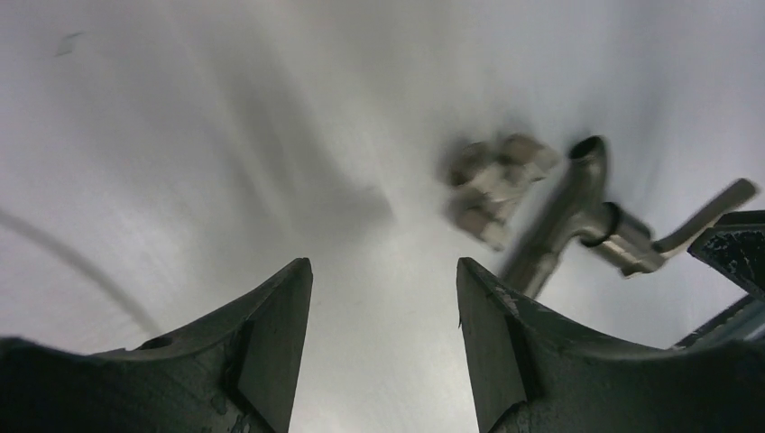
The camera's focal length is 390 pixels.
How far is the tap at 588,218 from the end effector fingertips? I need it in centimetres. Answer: 11.3 centimetres
